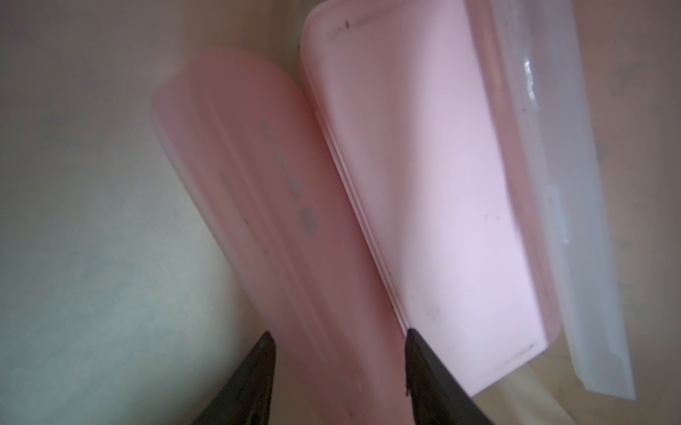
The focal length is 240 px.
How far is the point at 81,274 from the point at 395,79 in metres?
0.122

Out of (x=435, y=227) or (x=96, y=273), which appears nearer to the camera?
(x=96, y=273)

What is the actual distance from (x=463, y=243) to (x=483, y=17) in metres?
0.086

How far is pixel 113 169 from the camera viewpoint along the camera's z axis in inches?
3.13

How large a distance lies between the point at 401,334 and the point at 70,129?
0.140 m

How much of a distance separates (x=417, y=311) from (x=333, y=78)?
0.319ft

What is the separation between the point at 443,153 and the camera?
0.325ft

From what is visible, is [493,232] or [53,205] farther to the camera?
[493,232]

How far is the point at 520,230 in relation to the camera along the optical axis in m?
0.112

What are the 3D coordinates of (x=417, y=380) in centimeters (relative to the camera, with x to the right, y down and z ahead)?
(2.8, 5.5, 8.2)

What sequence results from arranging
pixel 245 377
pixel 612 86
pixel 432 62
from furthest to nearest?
pixel 612 86 → pixel 432 62 → pixel 245 377

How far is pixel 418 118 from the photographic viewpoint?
0.094 metres

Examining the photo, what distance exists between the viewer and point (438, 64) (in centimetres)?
9.3

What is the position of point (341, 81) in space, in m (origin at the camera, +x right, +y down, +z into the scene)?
(0.002, -0.043, 0.087)

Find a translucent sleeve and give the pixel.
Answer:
(553, 165)

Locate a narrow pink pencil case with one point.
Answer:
[258, 191]

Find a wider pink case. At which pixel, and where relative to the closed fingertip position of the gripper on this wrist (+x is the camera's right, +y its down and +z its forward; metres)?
[435,191], offset (0.041, -0.057, 0.006)

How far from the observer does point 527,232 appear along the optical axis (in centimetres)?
11.4

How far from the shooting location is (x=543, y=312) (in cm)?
12.3

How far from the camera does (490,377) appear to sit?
124 millimetres
